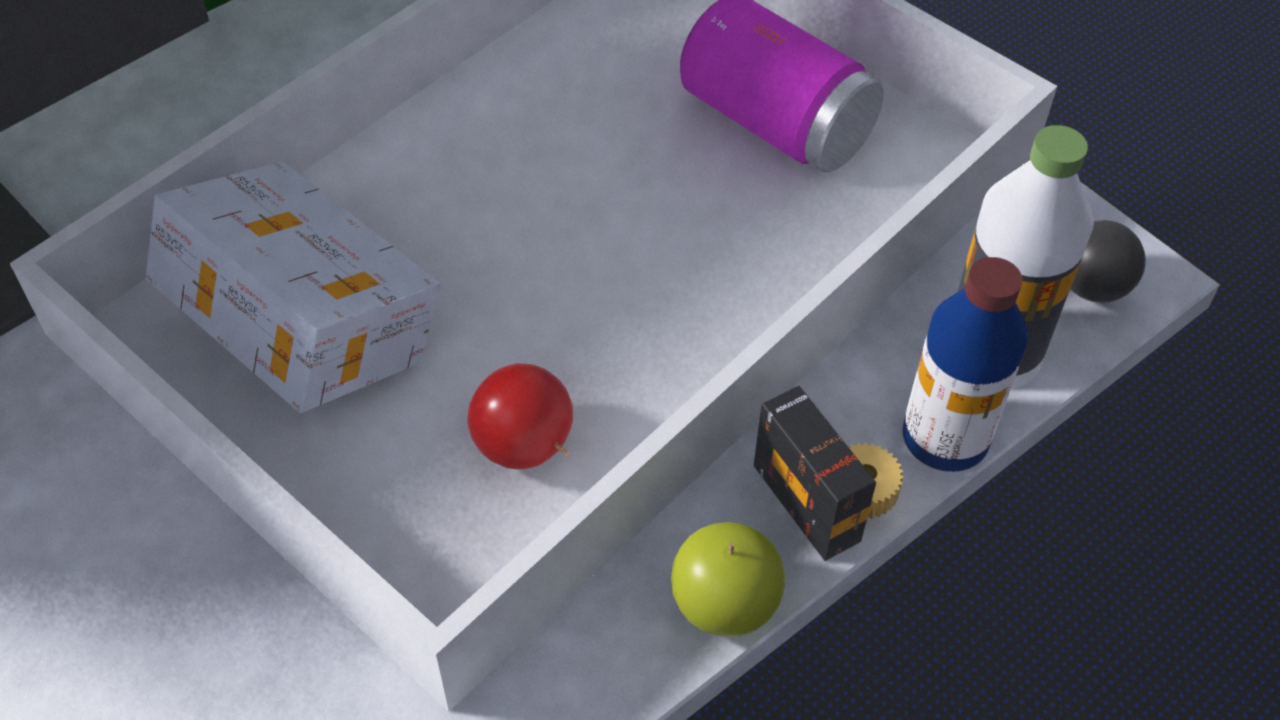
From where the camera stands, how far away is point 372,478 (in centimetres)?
94.8

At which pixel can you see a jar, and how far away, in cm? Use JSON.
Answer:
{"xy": [781, 83], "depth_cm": 106.3}

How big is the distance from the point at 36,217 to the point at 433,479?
1.240 feet

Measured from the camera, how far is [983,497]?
2.03 meters

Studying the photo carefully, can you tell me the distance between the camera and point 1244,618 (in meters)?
1.92

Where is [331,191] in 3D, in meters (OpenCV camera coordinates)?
(-0.226, -0.123, 1.095)

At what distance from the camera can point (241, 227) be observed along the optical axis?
3.124 feet

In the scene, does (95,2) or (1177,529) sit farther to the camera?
(1177,529)

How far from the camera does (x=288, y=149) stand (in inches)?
42.56

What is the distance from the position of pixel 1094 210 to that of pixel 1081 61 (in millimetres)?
1564

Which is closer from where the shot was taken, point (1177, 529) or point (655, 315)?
point (655, 315)

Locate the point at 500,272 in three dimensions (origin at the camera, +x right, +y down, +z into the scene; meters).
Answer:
(-0.098, -0.061, 1.050)

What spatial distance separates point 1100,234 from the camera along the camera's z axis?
1.01 meters

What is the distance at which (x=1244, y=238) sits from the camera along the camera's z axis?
2312 millimetres

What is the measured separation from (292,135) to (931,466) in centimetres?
50.7

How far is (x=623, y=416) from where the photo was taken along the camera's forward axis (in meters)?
0.98

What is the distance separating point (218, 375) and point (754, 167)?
0.41m

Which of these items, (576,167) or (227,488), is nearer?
(227,488)
